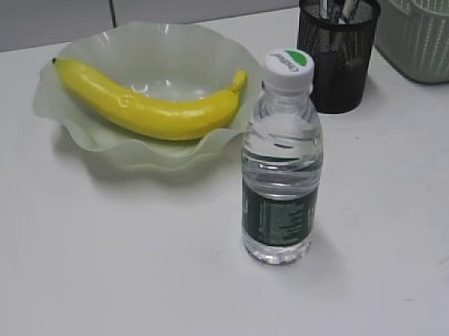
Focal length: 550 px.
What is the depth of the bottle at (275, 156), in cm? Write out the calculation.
True size ≈ 5.6 cm
Opposite edges: (242, 156), (322, 156)
Size in the image = 322 − 242 = 80 px
Depth = focal length × true size / size in the image = 550 × 5.6 / 80 = 38.5 cm
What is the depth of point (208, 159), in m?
0.529
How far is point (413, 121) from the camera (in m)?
0.592
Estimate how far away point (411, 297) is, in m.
0.434
